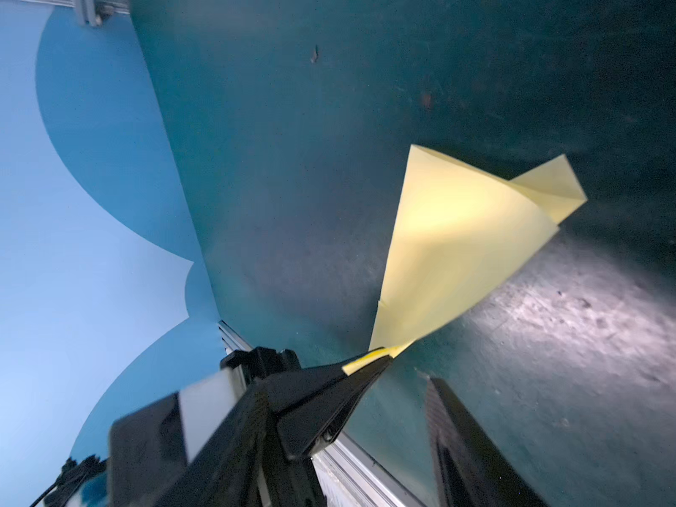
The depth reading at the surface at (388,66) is 144 millimetres.
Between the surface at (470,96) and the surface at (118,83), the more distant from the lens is the surface at (118,83).
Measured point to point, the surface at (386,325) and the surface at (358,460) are 193 millimetres apart.
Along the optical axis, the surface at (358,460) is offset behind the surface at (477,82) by 200 millimetres.
